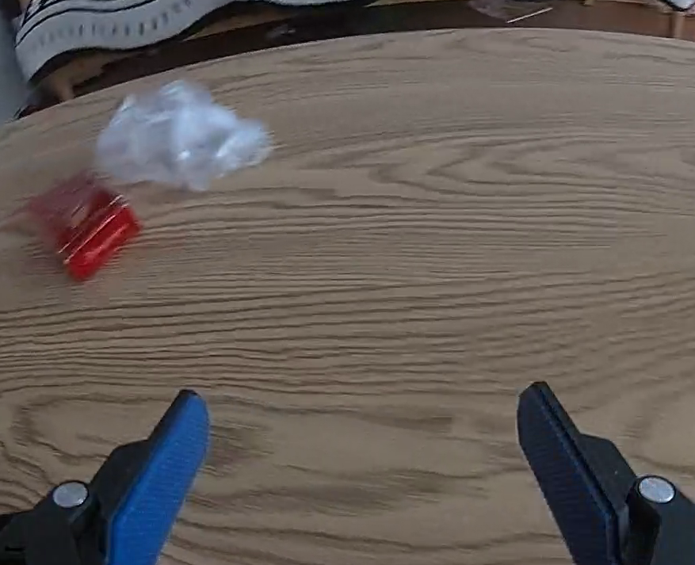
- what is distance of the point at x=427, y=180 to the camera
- Close to 291 millimeters.
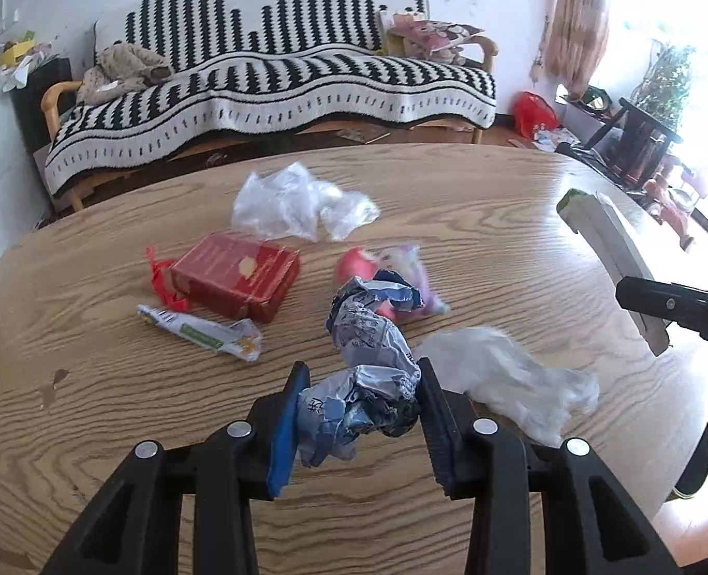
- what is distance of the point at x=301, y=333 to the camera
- Close to 219 millimeters.
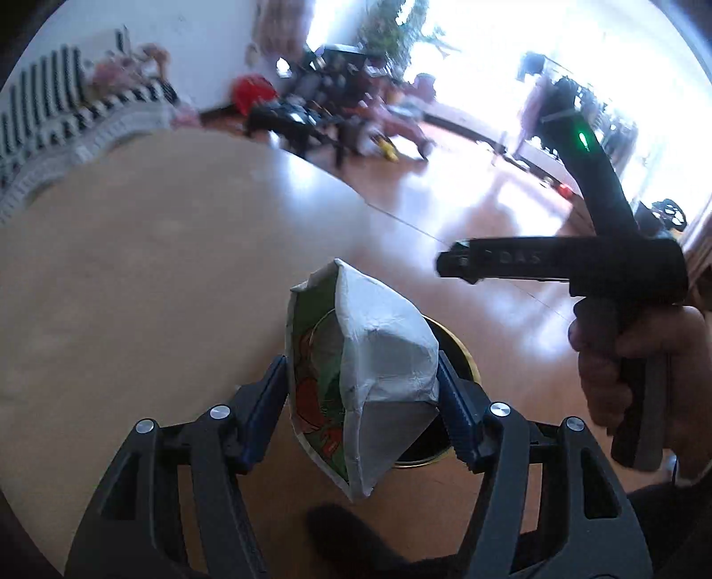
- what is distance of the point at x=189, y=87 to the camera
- Close to 1286 millimeters.
